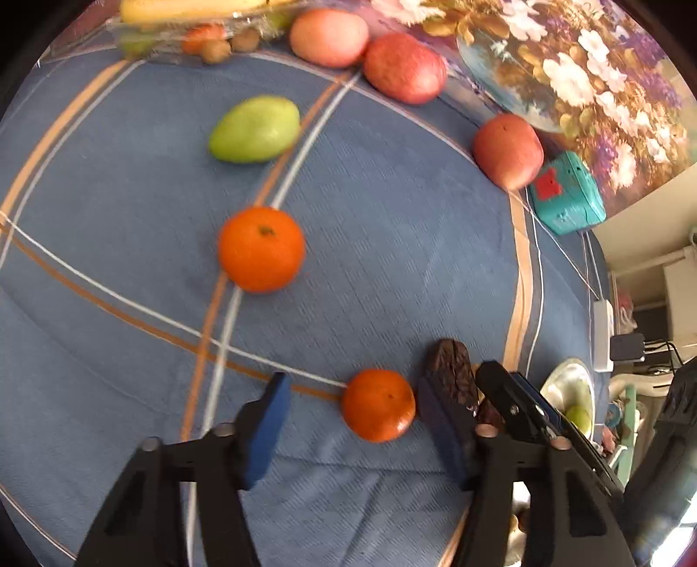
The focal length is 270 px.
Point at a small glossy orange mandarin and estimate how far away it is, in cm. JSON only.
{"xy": [378, 404], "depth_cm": 11.6}
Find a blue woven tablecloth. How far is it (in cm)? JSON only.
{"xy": [370, 262], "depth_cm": 15.3}
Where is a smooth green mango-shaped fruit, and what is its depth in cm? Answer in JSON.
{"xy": [255, 130], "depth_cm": 11.1}
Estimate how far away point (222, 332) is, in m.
0.118
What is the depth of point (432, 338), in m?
0.162
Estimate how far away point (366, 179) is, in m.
0.161
